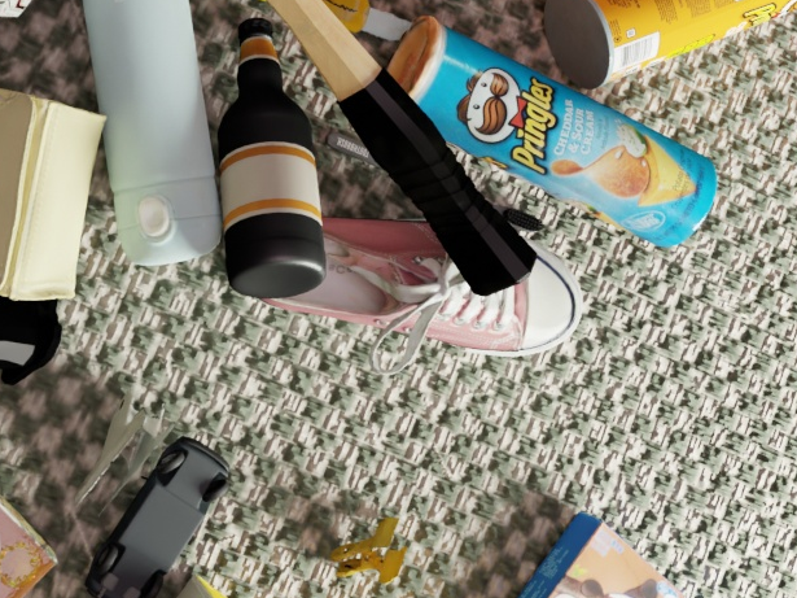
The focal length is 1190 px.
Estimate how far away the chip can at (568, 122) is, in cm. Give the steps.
Opposite edges: (392, 55), (707, 213)
Physical size parallel to the image plane ≈ 23.7 cm
Size in the image = √((707 - 392)² + (213 - 55)²) = 352 px
Depth = focal length · physical size / size in the image = 1190 · 23.7 / 352 = 80.1 cm
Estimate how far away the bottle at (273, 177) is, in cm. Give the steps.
Opposite edges: (255, 18), (278, 299)
Physical size parallel to the image plane ≈ 17.5 cm
Size in the image = √((278 - 255)² + (299 - 18)²) = 282 px
Depth = focal length · physical size / size in the image = 1190 · 17.5 / 282 = 73.8 cm
